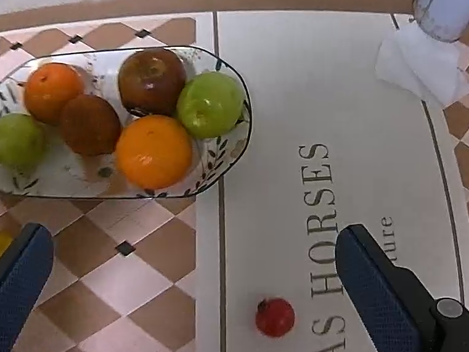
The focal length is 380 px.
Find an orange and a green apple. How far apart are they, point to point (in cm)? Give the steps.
Orange: pixel (156, 145), depth ≈ 29.7 cm
Green apple: pixel (211, 103), depth ≈ 30.7 cm
Offset across the image ≈ 5.5 cm
Depth offset = 30.7 - 29.7 = 1.0 cm
Straight-line distance = √(offset across the image² + depth offset²) = √(5.5² + 1.0²) = 5.6 cm
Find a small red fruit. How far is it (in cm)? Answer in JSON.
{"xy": [275, 314], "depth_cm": 25.9}
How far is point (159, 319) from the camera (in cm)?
28.5
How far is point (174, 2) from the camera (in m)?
0.45
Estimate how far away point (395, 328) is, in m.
0.07
